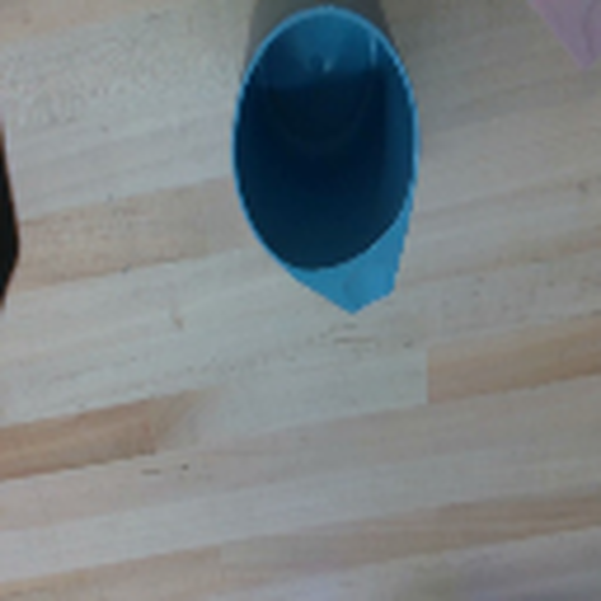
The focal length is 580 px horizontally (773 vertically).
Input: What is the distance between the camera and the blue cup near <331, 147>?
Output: 349 millimetres
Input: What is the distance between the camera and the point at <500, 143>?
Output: 351 millimetres
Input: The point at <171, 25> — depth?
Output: 328 millimetres
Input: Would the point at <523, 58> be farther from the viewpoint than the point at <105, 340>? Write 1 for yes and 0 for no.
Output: 0
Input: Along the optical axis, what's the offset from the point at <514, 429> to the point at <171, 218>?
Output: -58 millimetres
